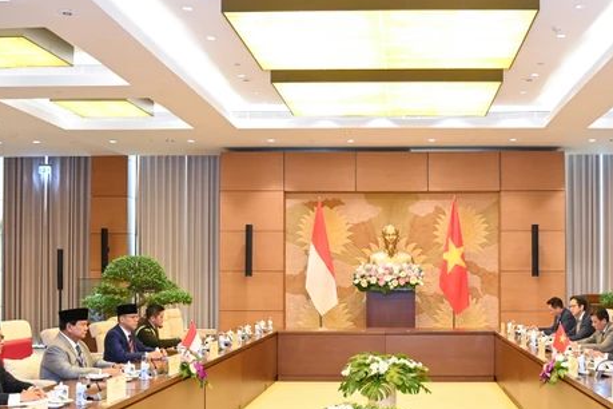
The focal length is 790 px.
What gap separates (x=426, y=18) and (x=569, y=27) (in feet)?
5.58

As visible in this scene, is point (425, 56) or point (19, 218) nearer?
point (425, 56)

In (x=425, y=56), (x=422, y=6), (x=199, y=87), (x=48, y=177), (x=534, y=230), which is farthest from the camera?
(x=48, y=177)

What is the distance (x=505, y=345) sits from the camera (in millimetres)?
9149

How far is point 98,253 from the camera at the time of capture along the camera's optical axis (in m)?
14.5

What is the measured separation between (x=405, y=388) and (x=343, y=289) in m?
7.11

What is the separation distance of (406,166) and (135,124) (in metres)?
4.31

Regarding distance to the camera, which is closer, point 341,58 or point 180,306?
point 341,58

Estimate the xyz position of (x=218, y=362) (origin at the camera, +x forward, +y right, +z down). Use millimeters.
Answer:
(7090, -777, 1406)

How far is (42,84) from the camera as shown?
9118 millimetres

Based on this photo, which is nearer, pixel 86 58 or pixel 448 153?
pixel 86 58

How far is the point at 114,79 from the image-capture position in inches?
358

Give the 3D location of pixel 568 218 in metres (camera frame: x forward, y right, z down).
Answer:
(13.92, 4.69, 0.25)

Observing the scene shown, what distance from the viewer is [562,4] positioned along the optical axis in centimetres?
680

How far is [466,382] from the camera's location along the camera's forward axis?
9.89 meters

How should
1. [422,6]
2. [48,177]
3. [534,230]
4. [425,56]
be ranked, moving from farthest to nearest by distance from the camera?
[48,177] → [534,230] → [425,56] → [422,6]

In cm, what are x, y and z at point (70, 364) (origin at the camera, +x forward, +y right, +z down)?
(600, -174, 118)

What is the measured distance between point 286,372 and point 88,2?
222 inches

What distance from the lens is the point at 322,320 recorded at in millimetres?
12347

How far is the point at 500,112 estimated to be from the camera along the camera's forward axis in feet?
37.8

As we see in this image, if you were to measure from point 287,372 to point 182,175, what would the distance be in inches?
216

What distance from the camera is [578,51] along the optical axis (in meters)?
8.47

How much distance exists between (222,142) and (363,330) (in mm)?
4223
